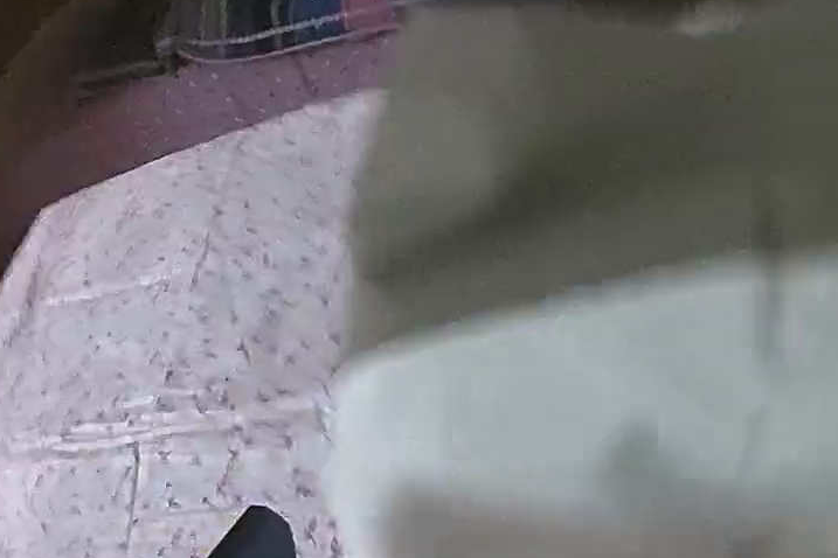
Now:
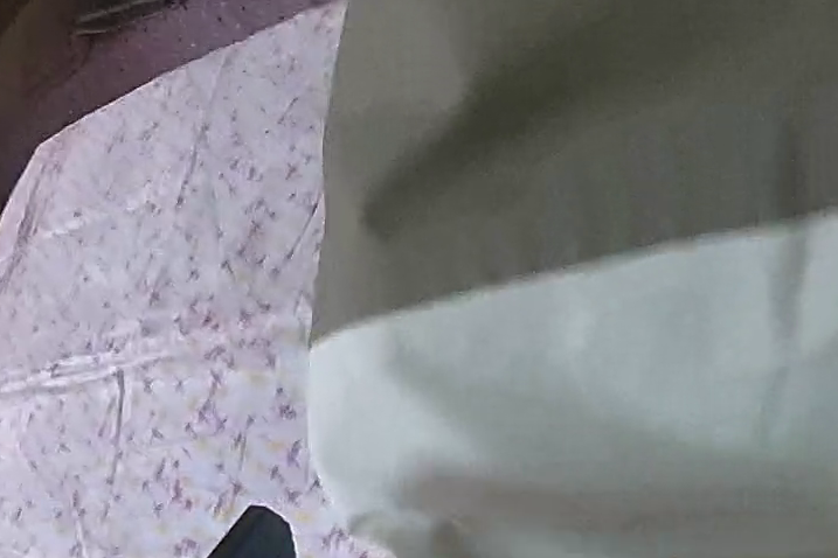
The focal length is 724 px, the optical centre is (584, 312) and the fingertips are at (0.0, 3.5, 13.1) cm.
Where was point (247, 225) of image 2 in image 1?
[262, 312]
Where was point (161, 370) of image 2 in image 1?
[178, 444]
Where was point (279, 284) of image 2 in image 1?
[295, 371]
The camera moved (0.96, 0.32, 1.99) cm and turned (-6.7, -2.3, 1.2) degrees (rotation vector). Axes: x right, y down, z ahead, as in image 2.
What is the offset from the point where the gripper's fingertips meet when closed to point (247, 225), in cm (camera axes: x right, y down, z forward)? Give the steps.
Same point in image 1: (262, 312)
Lens distortion: too large to triangulate
Estimated depth ≈ 24.4 cm
Right of the camera ≈ -12.4 cm
Down from the camera ≈ -3.2 cm
Offset = (right, down, depth) - fingertips = (-12.4, -3.2, 24.4) - (0.0, 3.5, 13.1) = (-12.4, -6.7, 11.3) cm
If I closed now, would that point be between the fingertips? no
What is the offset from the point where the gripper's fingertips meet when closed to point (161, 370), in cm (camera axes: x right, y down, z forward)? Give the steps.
Same point in image 1: (178, 444)
Lens distortion: large, but it mostly cancels out here
Without the rotation = (178, 444) rotated by (6.7, 2.3, -1.2) degrees = (223, 364)
Disparity in x = 223 - 161 = 62 px
Pixels from centre = 223 - 584 = -361 px
Depth = (focal length · move right - pixels from centre · move ahead) / disparity = (724 · 0.96 - (-361) · 1.99) / 62 = (695.04 - (-718.39)) / 62 = 1413.43 / 62 = 22.8 cm
Right of the camera ≈ -15.3 cm
Down from the camera ≈ 2.1 cm
Offset = (right, down, depth) - fingertips = (-15.3, 2.1, 22.8) - (0.0, 3.5, 13.1) = (-15.3, -1.4, 9.7) cm
If I closed now, would that point be between the fingertips? no
